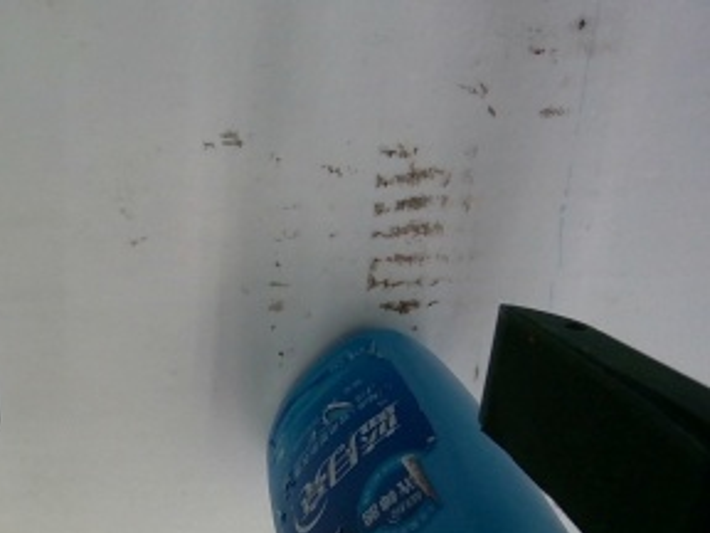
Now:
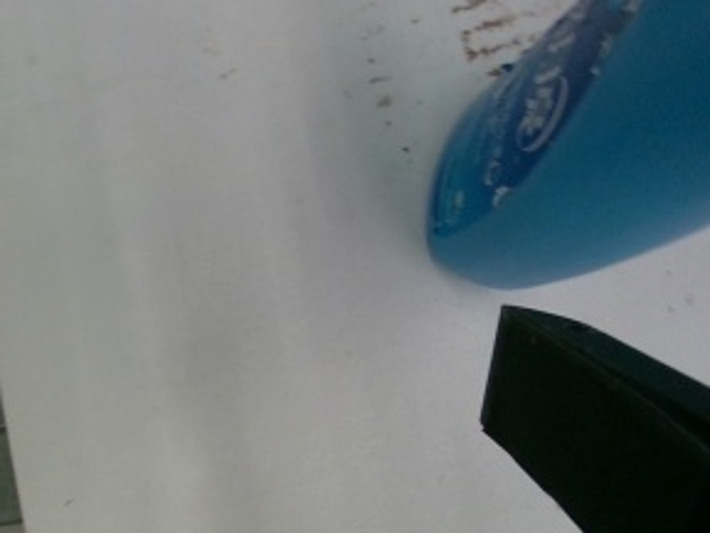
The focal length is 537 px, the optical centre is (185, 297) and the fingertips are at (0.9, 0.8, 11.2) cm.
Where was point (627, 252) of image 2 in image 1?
out of view
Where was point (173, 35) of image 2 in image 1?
[94, 186]
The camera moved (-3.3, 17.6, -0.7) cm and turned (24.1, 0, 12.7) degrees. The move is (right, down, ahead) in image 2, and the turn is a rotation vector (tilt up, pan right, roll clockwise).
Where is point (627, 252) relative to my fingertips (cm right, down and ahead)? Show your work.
Same point in image 1: out of view, so can't triangulate
Estimated depth ≈ 14.5 cm
Right of the camera ≈ 12.1 cm
Down from the camera ≈ -1.2 cm
Offset = (right, down, depth) − fingertips = (12.1, -1.2, 14.5) − (0.9, 0.8, 11.2) = (11.2, -2.0, 3.3) cm
Is that point where the fingertips would close? no
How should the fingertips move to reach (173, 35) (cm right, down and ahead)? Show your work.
Same point in image 1: (94, 186)
Lens distortion: small
With the camera's turn undone = (94, 186) rotated by (-24.1, 0, -12.7) degrees = (96, 437)
Parallax in y = 437 − 35 = 402 px
Pixels from centre = 437 − 297 = 140 px
Depth = (focal length × move down − pixels from centre × move ahead) ÷ parallax = (537 × 17.6 − 140 × (-0.7)) ÷ 402 = (9451.2 − (-98)) ÷ 402 = 9549.2 ÷ 402 = 23.8 cm
Right of the camera = (x − centre x) × depth ÷ focal length = (173 − 185) × 23.8 ÷ 537 = -0.5 cm
Down from the camera = (y − centre y) × depth ÷ focal length = (35 − 297) × 23.8 ÷ 537 = -11.6 cm
Offset = (right, down, depth) − fingertips = (-0.5, -11.6, 23.8) − (0.9, 0.8, 11.2) = (-1.4, -12.4, 12.6) cm
Is that point where the fingertips would close? no
